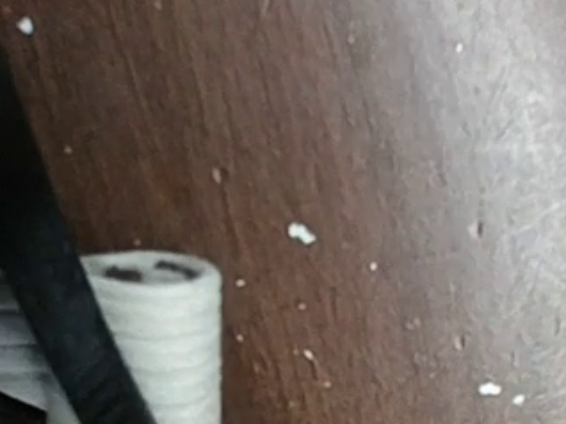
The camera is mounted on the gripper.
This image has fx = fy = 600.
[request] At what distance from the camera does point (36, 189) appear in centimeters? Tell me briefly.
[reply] Estimated at 6.8 cm.
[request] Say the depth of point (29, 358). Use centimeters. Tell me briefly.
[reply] 9.8 cm.
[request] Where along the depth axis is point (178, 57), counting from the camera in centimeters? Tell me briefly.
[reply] Approximately 11.5 cm.
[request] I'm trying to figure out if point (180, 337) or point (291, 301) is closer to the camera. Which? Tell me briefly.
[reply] Point (180, 337) is nearer the lens.
